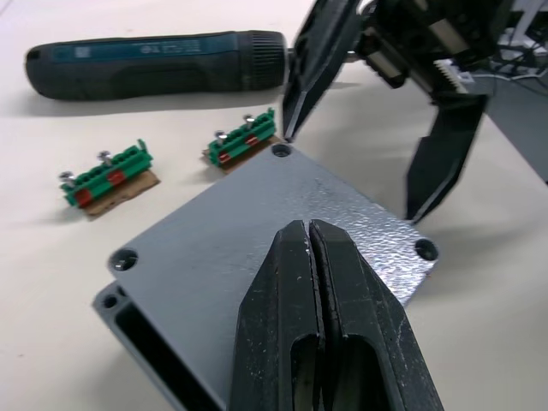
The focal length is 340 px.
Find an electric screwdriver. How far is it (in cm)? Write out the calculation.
Position in the image: (105, 68)
Edge pixels: (155, 37), (158, 93)
Apparent span = sqrt((158 - 155)^2 + (93 - 37)^2) = 56 px
True span ≈ 3.6 cm
Distance = focal length * true span / apparent span = 340 * 3.6 / 56 = 21.9 cm
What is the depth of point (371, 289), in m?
0.067
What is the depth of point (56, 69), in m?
0.211
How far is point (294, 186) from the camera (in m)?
0.121
